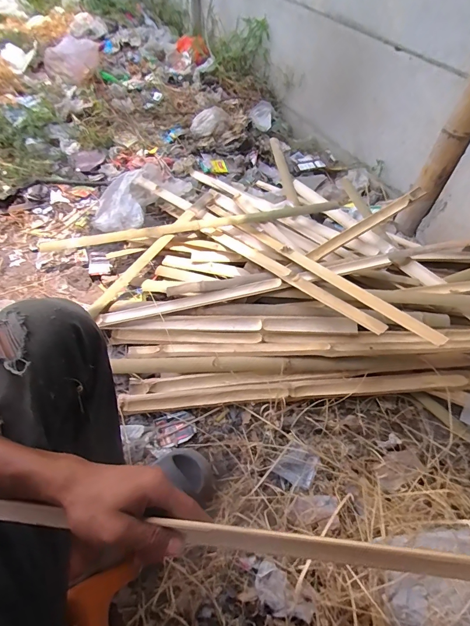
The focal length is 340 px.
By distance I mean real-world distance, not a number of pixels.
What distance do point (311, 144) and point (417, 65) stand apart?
531mm

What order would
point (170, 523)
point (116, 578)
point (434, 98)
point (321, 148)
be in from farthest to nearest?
point (321, 148) → point (434, 98) → point (116, 578) → point (170, 523)

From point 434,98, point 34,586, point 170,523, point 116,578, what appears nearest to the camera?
point 170,523

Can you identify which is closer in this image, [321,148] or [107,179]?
[107,179]

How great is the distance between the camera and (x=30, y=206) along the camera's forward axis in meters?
1.186

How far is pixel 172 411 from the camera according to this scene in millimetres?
806

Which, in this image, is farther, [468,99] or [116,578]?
[468,99]

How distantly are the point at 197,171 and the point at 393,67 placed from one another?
0.774 meters

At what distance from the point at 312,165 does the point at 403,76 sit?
419mm

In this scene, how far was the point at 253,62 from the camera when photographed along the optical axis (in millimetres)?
1778

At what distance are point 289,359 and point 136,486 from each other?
55.9 centimetres

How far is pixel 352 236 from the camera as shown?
37.62 inches

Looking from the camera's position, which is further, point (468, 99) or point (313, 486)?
point (468, 99)

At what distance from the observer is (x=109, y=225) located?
111.6cm

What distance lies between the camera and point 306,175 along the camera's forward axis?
143.1 cm

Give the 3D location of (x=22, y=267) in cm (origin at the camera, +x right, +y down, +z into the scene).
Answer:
(-64.8, -13.8, 103.6)

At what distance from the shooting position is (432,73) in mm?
1041

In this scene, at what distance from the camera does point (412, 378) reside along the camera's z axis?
0.817 m

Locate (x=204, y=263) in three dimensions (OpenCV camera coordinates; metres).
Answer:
(-0.091, -0.151, 1.028)

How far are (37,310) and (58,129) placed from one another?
1.374 metres

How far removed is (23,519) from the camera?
0.366 m

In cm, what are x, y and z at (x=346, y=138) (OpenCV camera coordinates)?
(46.5, -72.7, 141.5)

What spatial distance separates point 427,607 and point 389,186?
1.239m
